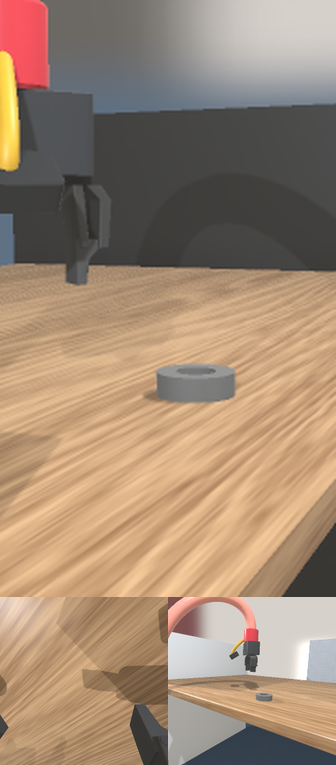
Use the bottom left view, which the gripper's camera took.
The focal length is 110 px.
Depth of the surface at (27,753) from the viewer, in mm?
About 317 mm.
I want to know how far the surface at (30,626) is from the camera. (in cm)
14.5 cm.
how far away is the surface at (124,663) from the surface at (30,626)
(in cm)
roughly 13.6 cm
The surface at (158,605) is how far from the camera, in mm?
Estimated at 125 mm.
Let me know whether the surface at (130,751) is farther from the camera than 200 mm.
yep
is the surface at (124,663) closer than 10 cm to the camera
nope
